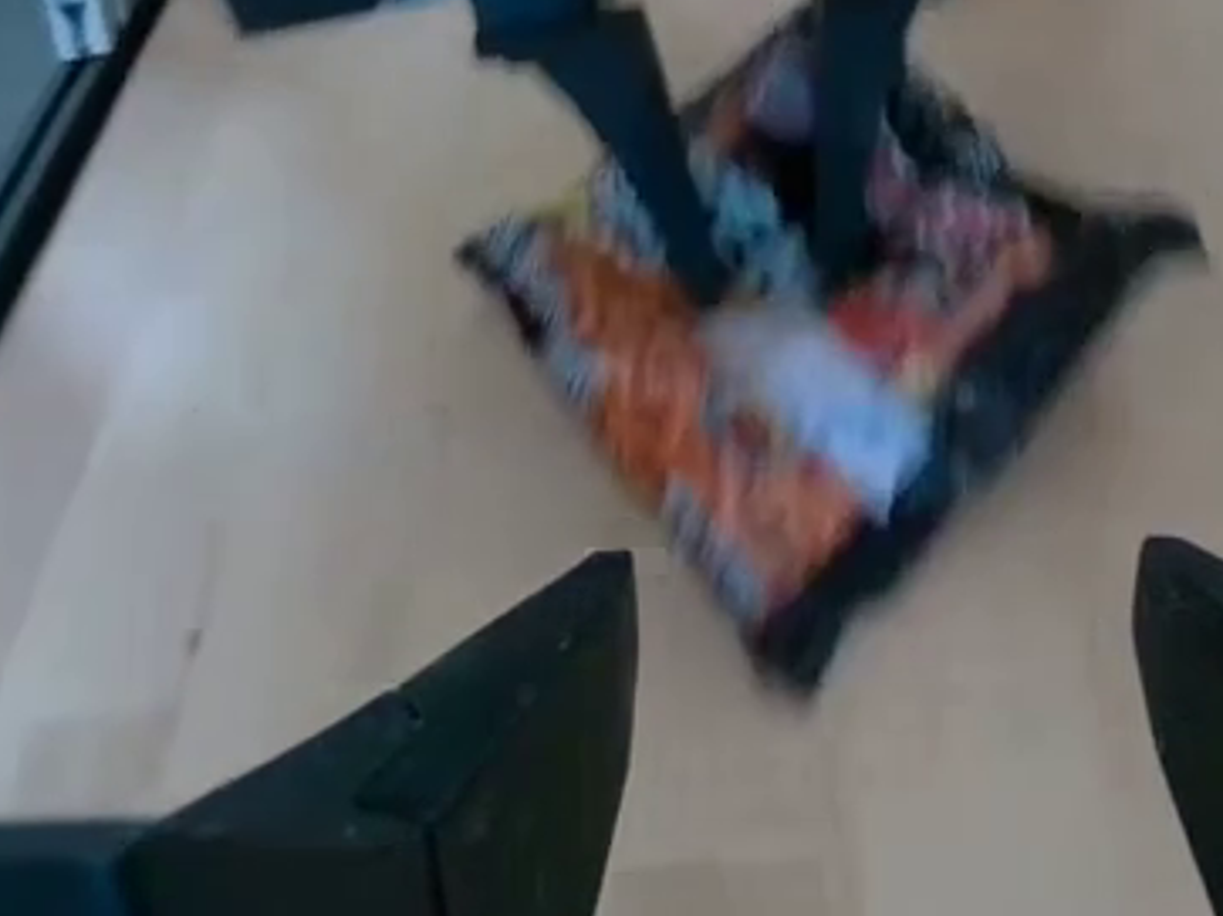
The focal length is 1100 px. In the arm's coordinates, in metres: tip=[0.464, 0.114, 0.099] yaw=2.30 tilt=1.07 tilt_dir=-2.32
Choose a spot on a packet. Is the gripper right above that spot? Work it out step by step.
Packet: pixel (826, 410)
Where the gripper would land: (934, 906)
Gap right in the picture ≈ -0.012 m
Gap up in the picture ≈ 0.091 m
Picture right, in the arm's axes = (cos(yaw), sin(yaw)) = (cos(2.30), sin(2.30)) = (-0.666, 0.746)
Picture up, in the arm's axes = (-sin(yaw), cos(yaw)) = (-0.746, -0.666)
Move = gap right · picture right + gap up · picture up = -0.012 · (-0.666, 0.746) + 0.091 · (-0.746, -0.666) = (-0.060, -0.070) m
Target = tip + move = (0.464, 0.114) + (-0.060, -0.070) = (0.404, 0.044) m
Distance to move = √((-0.060)² + (-0.070)²) = 0.092 m
Lined up (within 0.02 m)? 0.092 ≥ 0.02, so no
